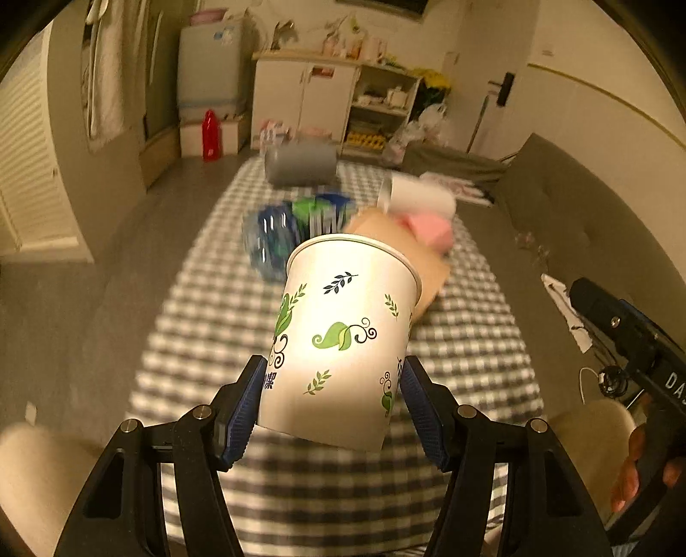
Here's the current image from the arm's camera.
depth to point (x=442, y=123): 1.633 metres
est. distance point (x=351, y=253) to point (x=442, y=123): 2.192 metres
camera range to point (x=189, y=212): 1.138 metres
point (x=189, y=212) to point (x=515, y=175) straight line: 1.612 metres
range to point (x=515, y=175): 0.949 metres
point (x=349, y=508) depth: 0.134 metres
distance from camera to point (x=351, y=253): 0.105 metres
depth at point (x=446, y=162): 1.054 metres
